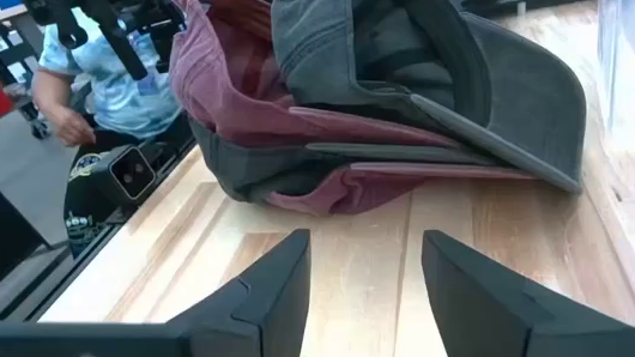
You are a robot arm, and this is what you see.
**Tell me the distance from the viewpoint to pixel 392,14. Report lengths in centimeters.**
35.2 cm

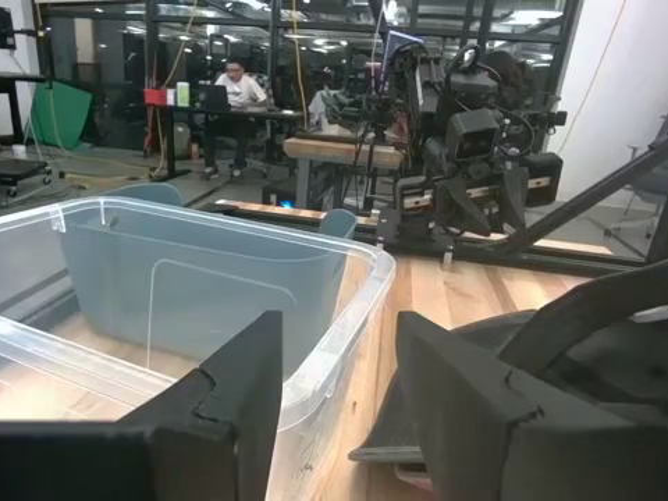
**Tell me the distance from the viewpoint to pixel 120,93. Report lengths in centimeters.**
447.2 cm

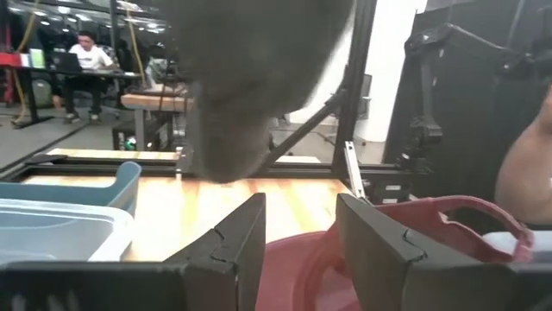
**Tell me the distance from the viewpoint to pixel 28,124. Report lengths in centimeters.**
372.5 cm

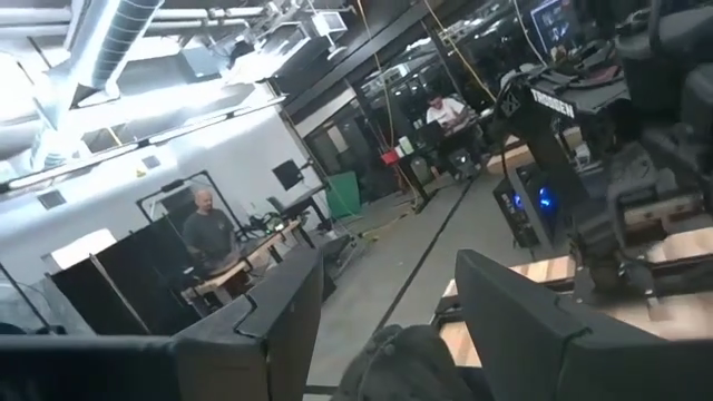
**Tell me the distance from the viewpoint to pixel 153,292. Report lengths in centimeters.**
348.3 cm

